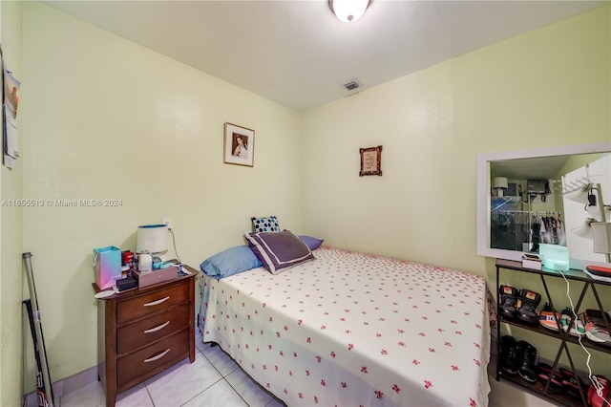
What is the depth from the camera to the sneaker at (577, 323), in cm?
135.0
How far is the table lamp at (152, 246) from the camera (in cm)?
157.5
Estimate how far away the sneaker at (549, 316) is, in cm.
140.9
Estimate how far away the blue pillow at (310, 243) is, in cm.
261.2
